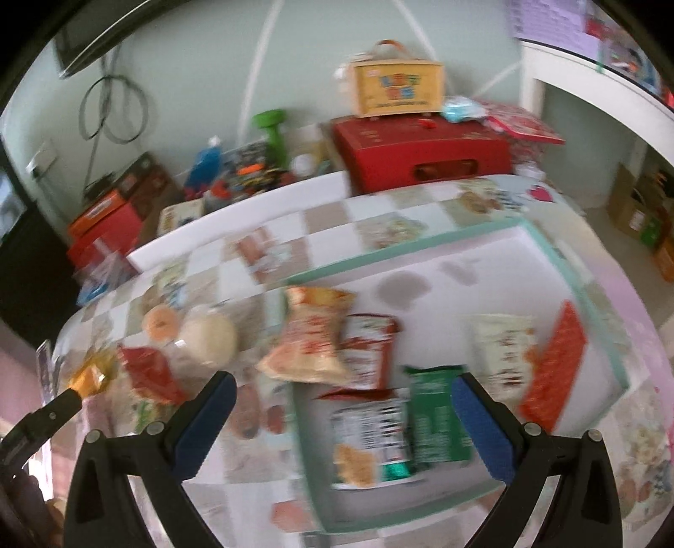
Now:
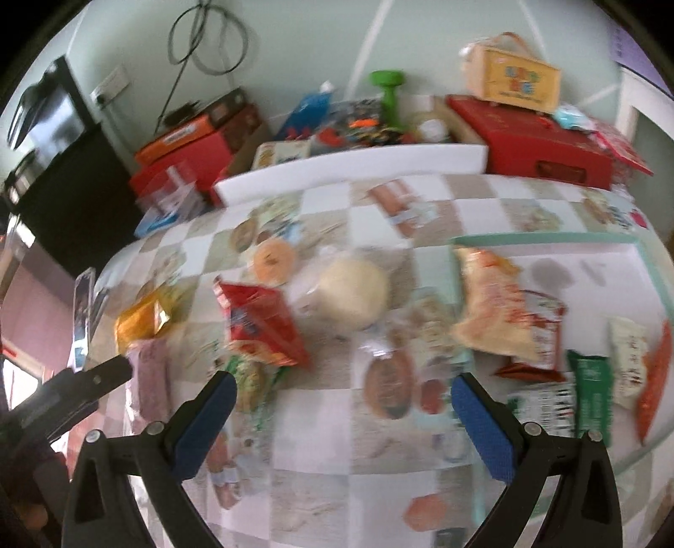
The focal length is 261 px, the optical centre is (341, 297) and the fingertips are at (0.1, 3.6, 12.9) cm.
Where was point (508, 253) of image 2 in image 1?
[344, 279]
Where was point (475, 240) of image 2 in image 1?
[307, 276]
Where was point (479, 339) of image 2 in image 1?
[284, 371]
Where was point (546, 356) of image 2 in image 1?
[368, 376]
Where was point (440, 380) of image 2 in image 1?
[281, 405]
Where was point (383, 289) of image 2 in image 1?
[231, 336]
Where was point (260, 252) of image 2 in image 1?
[150, 318]
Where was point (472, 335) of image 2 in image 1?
[277, 368]
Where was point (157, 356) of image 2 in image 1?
[100, 407]
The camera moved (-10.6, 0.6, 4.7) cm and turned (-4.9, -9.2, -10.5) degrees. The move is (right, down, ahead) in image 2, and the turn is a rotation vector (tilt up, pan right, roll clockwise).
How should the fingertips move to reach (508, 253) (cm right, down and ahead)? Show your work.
In image 1: (344, 279)
Lens distortion: too large to triangulate
Estimated depth ≈ 21.2 cm
Right of the camera ≈ 16.2 cm
Down from the camera ≈ -4.3 cm
From the fingertips = (right, down, depth) - fingertips = (16.2, -4.3, 21.2) - (0.1, 3.6, 12.9) = (16.1, -7.9, 8.3) cm
Between the fingers? no
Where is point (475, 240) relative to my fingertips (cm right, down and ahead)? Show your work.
In image 1: (307, 276)
Lens distortion: too large to triangulate
Estimated depth ≈ 20.8 cm
Right of the camera ≈ 12.1 cm
Down from the camera ≈ -5.1 cm
From the fingertips = (right, down, depth) - fingertips = (12.1, -5.1, 20.8) - (0.1, 3.6, 12.9) = (12.0, -8.7, 7.9) cm
Between the fingers? no
